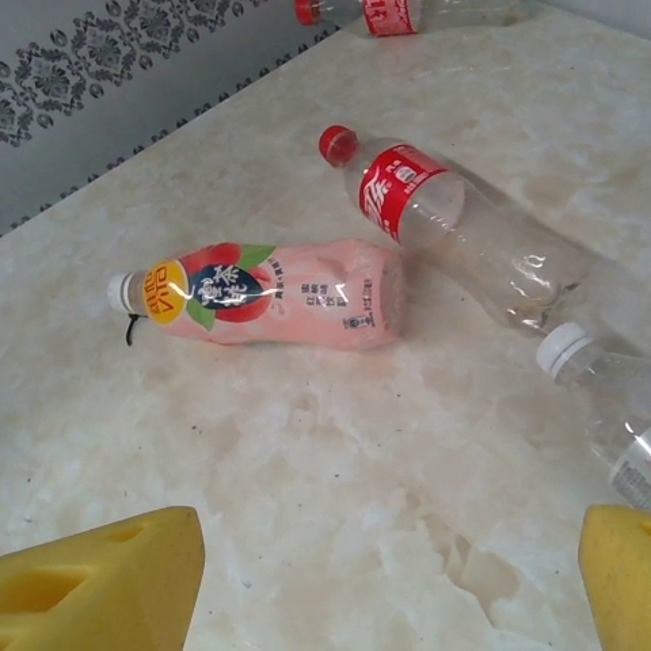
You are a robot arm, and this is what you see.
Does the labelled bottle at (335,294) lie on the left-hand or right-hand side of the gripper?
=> Left
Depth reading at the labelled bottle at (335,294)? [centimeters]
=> 31.5 cm
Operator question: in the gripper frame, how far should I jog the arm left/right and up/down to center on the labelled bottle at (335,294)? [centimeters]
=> 3.1 cm left, 4.5 cm down
